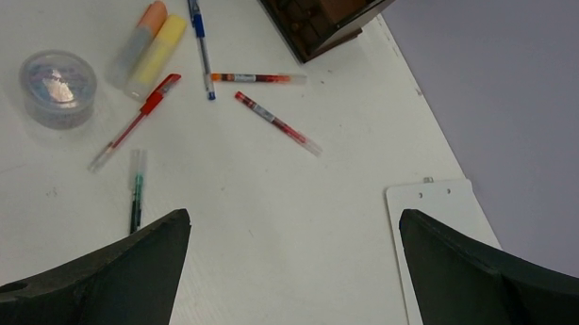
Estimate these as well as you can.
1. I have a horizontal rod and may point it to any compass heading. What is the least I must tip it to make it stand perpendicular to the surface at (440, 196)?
89°
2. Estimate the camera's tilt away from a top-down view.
33°
